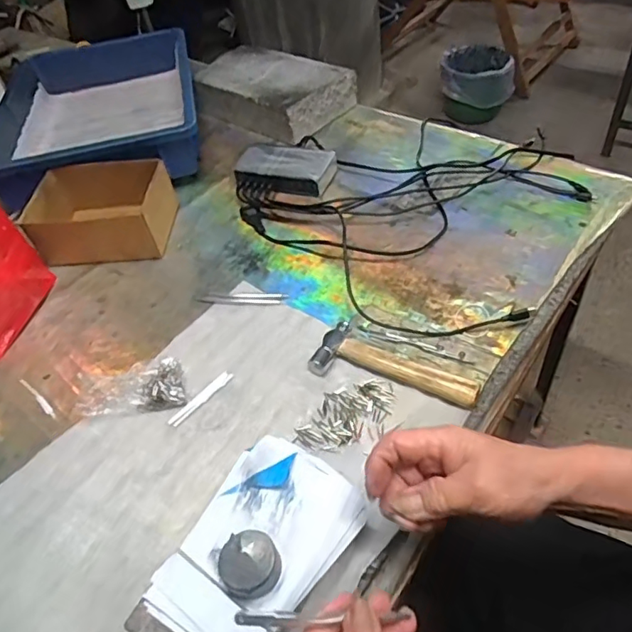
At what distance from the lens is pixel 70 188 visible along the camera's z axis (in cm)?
67.9

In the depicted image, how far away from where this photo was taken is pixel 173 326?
585mm

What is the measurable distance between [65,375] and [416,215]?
0.43 m

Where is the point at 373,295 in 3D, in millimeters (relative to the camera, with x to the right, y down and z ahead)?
(63, -23, 581)

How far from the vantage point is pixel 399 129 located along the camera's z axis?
2.580ft

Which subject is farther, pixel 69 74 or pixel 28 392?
pixel 69 74

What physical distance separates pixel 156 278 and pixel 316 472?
33.8 centimetres

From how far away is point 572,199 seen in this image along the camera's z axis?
63.1 centimetres

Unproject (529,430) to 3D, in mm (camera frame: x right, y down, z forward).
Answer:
(408, 218, 1009)

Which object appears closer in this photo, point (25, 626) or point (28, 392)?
point (25, 626)

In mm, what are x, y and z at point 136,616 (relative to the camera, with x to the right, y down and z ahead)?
(-118, 198, 361)

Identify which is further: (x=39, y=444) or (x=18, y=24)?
(x=18, y=24)

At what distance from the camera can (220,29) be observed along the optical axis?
1.95 meters

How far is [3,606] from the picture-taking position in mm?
411

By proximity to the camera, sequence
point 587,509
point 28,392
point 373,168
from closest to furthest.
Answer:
point 587,509 < point 28,392 < point 373,168

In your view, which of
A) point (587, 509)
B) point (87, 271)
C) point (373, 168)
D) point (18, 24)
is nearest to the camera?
point (587, 509)

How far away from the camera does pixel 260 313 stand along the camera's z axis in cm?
57.8

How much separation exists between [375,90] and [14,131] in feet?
4.37

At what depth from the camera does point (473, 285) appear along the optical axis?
56.7 centimetres

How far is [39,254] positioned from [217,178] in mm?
251

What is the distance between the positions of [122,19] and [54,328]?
1.56 m

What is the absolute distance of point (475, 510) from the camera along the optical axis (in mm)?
316

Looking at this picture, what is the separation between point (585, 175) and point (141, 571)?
0.65 metres
